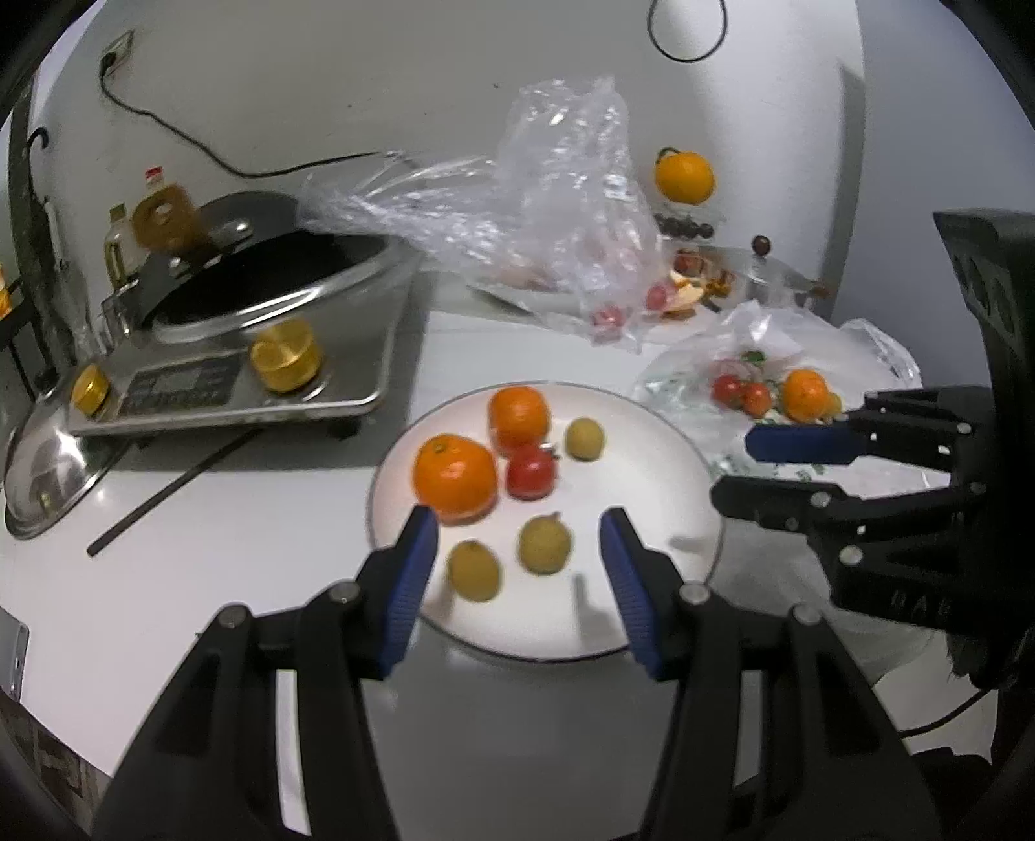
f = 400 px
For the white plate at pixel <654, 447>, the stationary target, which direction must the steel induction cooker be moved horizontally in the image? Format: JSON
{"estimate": "right"}
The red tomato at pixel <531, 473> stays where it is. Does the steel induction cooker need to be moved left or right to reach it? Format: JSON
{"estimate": "right"}
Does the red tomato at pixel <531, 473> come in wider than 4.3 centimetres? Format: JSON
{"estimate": false}
